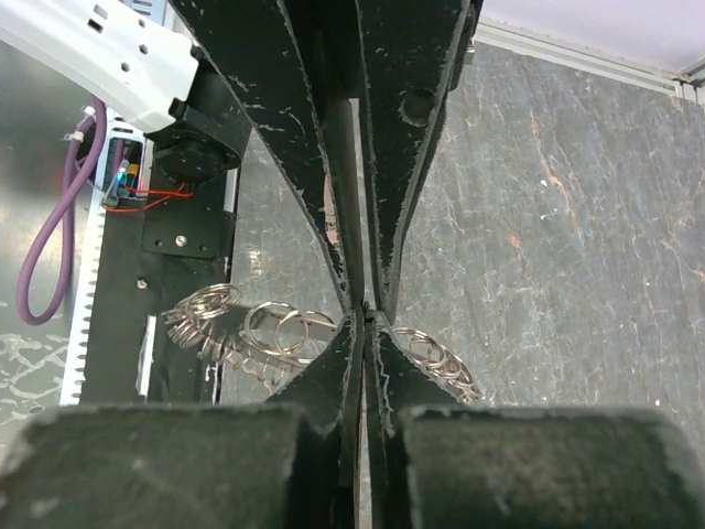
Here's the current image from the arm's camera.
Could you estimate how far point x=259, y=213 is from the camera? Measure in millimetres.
495
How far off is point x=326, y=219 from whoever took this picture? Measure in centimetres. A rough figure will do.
13
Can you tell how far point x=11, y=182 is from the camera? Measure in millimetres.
431
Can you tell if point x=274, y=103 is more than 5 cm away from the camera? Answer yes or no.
yes
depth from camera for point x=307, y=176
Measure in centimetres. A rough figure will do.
12
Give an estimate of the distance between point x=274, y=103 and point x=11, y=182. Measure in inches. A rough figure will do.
17
